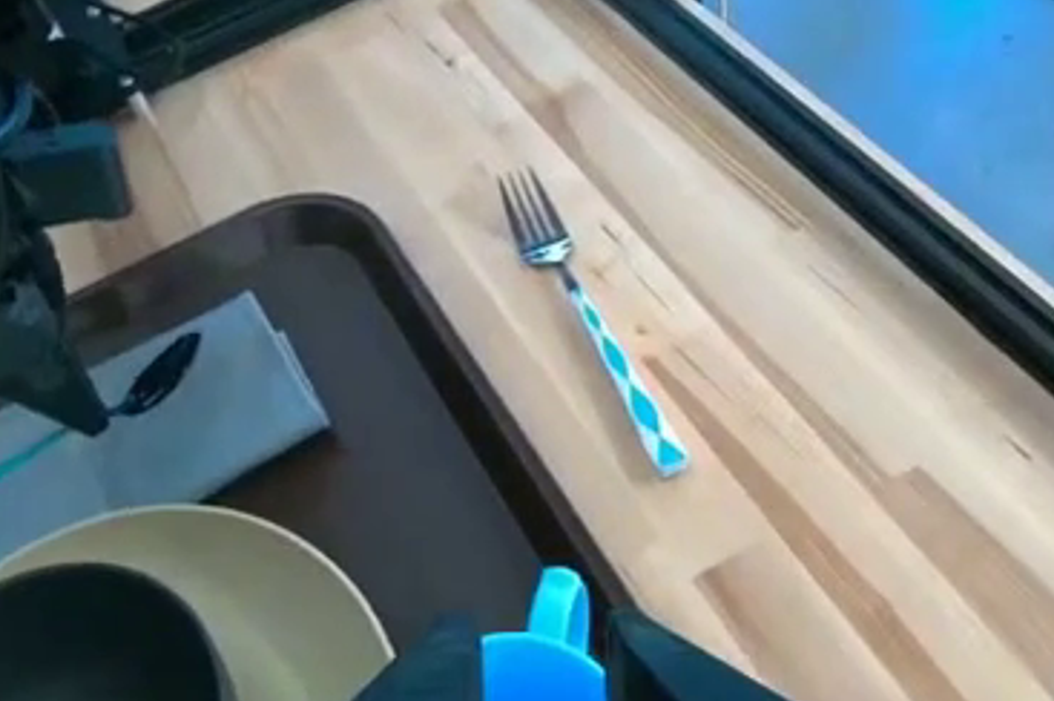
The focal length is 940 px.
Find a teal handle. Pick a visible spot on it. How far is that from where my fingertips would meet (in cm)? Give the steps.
Where the fingertips would meet: at (556, 647), depth ≈ 10.9 cm
Teal handle: at (561, 599), depth ≈ 32.0 cm
Ahead = object depth - fingertip depth = 32.0 - 10.9 = 21.1 cm
Right of the fingertips ≈ 2.2 cm
Down from the fingertips ≈ 2.0 cm
Straight-line distance = √(ahead² + right² + down²) = √(21.1² + 2.2² + 2.0²) = 21.3 cm
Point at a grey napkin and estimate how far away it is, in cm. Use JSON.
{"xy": [38, 481], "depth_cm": 49.0}
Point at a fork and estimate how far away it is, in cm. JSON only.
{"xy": [544, 239], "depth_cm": 52.0}
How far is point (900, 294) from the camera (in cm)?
45.8
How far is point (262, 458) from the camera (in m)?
0.470
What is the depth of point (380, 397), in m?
0.484
